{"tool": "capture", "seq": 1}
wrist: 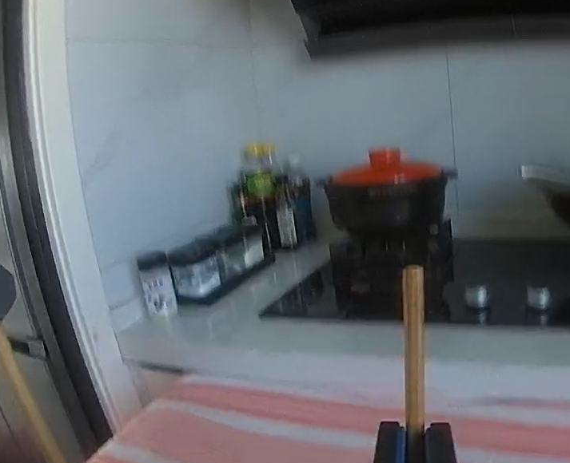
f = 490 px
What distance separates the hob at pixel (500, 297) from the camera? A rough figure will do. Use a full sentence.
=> The picture puts the hob at pixel (500, 297) at a depth of 26 inches.
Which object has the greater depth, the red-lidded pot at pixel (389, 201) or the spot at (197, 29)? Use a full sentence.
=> In terms of distance to the camera, between the red-lidded pot at pixel (389, 201) and the spot at (197, 29) the larger belongs to the spot at (197, 29).
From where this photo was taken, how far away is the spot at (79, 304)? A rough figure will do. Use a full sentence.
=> From the viewpoint of this photo, the spot at (79, 304) is 30 inches away.
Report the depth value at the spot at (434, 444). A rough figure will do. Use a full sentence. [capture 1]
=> From where the picture was taken, the spot at (434, 444) is about 4 inches away.
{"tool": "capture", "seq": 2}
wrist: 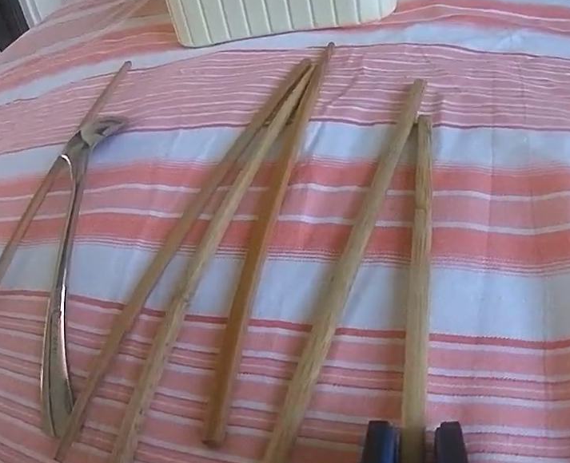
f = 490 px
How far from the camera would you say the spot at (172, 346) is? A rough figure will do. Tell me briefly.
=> The spot at (172, 346) is at a depth of 6 inches.
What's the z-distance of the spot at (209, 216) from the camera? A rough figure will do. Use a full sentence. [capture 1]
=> As far as I can tell, the spot at (209, 216) is 42 inches from the camera.
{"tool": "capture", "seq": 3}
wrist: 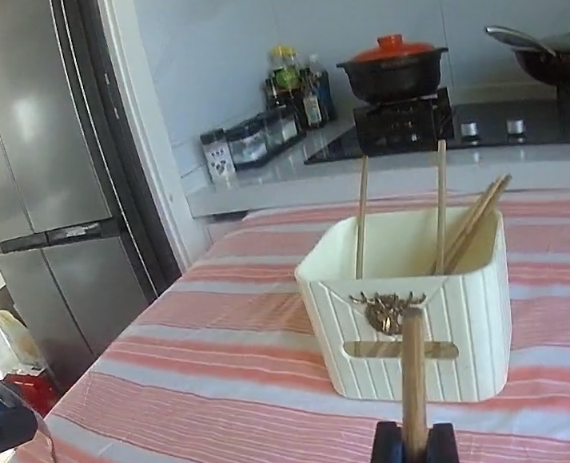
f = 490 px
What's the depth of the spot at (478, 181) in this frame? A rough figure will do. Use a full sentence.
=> The estimated depth of the spot at (478, 181) from the camera is 30 inches.
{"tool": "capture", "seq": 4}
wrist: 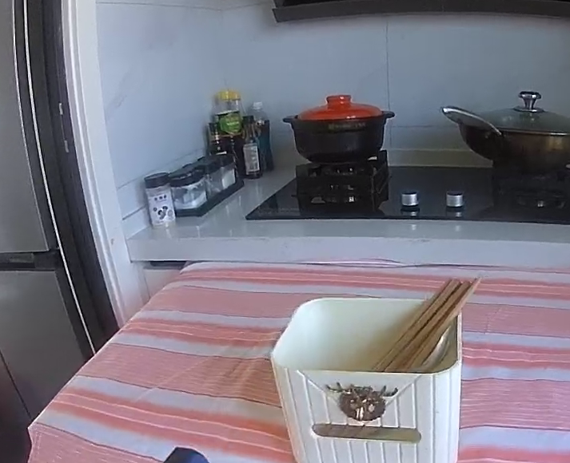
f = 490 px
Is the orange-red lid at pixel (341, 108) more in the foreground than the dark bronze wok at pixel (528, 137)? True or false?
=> False
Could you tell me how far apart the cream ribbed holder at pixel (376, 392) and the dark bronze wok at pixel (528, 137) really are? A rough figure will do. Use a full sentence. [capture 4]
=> The distance separating the cream ribbed holder at pixel (376, 392) and the dark bronze wok at pixel (528, 137) is roughly 27 inches.
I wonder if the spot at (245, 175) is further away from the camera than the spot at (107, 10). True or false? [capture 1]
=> True
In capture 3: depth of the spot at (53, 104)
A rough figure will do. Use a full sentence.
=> In camera coordinates, the spot at (53, 104) has a depth of 42 inches.
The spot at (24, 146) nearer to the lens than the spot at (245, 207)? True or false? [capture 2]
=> False
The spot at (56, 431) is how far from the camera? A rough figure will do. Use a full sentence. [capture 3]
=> As far as I can tell, the spot at (56, 431) is 20 inches from the camera.
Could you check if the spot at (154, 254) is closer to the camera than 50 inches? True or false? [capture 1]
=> True
